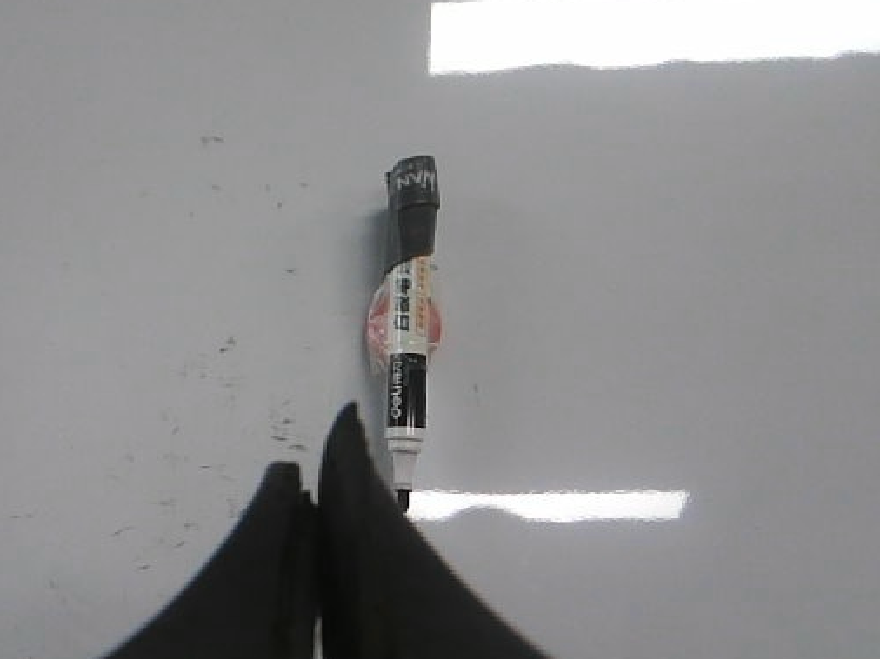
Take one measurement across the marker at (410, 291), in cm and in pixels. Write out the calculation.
Physical size ≈ 13.5 cm
Edges: (407, 506), (412, 157)
Size in pixels = sqrt((412 - 407)^2 + (506 - 157)^2) = 349 px
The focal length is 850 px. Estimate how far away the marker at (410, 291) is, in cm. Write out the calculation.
Distance from the camera = focal length * physical size / size in pixels = 850 * 13.5 / 349 = 32.9 cm
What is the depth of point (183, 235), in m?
0.358
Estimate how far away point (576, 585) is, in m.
0.320
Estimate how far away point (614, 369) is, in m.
0.341
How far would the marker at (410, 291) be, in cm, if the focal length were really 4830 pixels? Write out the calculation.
Distance from the camera = focal length * physical size / size in pixels = 4830 * 13.5 / 349 = 186.8 cm
